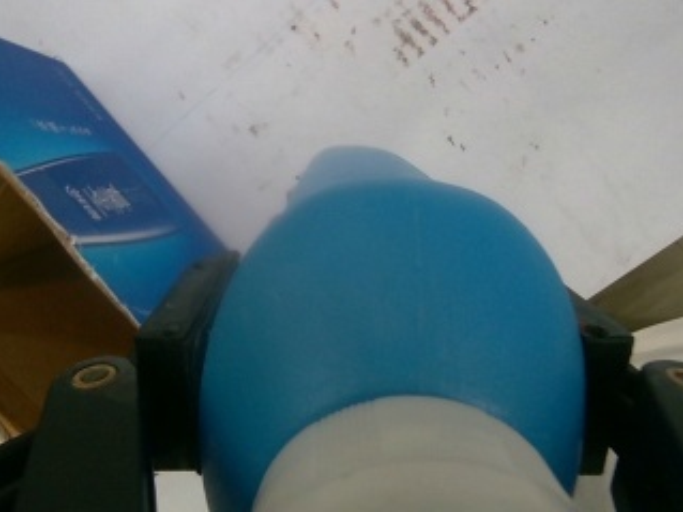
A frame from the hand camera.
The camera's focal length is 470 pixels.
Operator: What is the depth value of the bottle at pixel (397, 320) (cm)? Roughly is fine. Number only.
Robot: 7
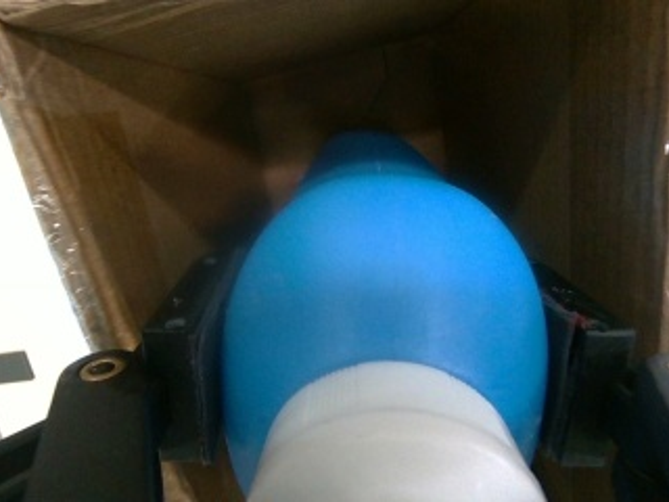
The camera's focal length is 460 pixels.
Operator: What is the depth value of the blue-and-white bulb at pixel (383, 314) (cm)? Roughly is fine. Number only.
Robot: 7
